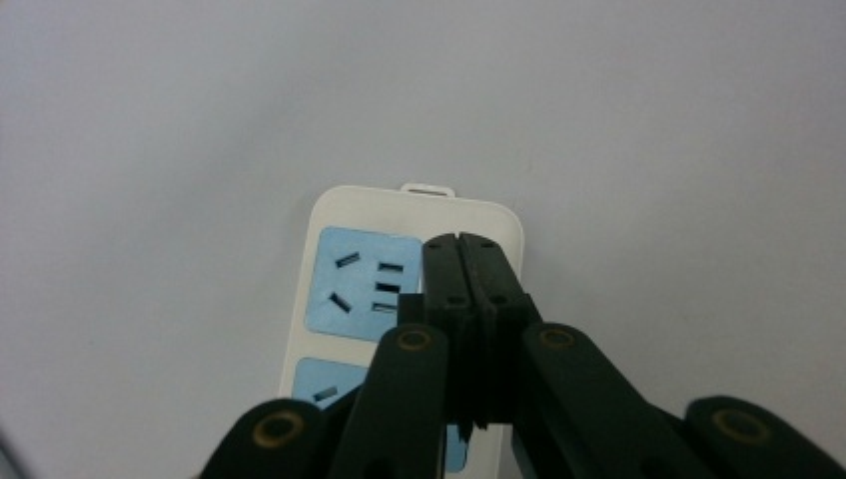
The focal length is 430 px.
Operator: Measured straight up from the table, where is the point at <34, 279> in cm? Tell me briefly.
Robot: Its height is 0.0 cm.
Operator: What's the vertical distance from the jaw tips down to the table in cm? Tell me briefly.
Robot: The tips are 5.4 cm up.
